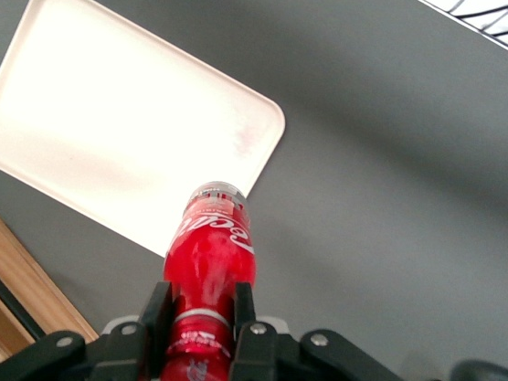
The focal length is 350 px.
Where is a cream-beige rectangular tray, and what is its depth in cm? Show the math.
Location: (102, 116)
Endpoints: (77, 209), (168, 43)
Apparent span = sqrt((168 - 77)^2 + (209 - 43)^2) = 189 px
Real span ≈ 26.7 cm
Depth = focal length * real span / apparent span = 350 * 26.7 / 189 = 49.4 cm
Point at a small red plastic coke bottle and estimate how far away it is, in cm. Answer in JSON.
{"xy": [210, 256], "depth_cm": 16.5}
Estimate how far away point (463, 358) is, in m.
0.54
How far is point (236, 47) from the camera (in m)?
0.47
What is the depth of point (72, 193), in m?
0.51
